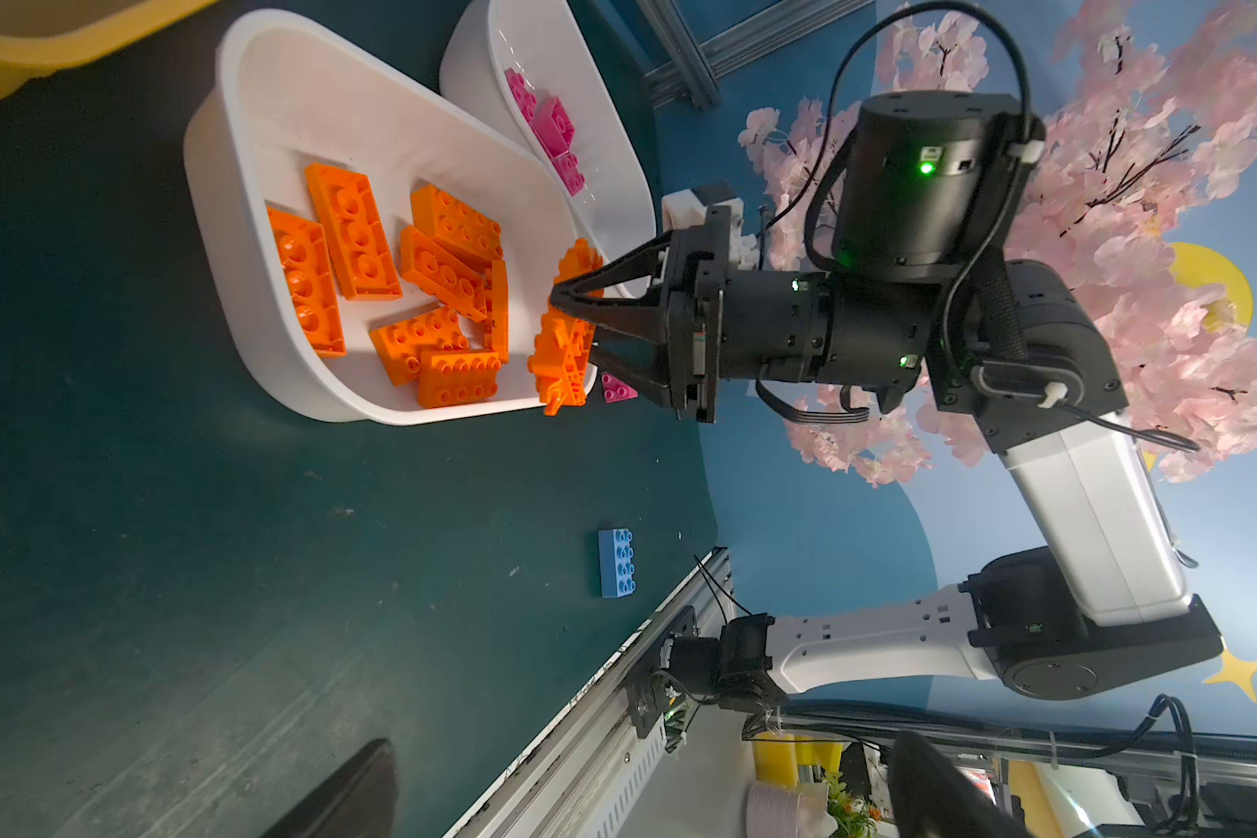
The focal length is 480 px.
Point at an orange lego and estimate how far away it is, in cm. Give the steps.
Position in the image: (343, 199)
Edges: (326, 240), (381, 223)
Span in the image = sqrt((381 - 326)**2 + (240 - 223)**2) = 58 px
True span ~ 3.3 cm
Distance from the camera = focal length * true span / span in the image = 480 * 3.3 / 58 = 27.3 cm
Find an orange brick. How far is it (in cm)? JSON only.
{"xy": [462, 229], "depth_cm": 32.4}
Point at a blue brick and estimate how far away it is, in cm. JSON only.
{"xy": [616, 538], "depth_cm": 48.5}
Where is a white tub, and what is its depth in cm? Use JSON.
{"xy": [304, 103], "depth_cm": 23.5}
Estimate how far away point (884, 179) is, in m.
0.205
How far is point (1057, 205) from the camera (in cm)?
53.9
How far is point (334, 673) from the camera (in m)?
0.247
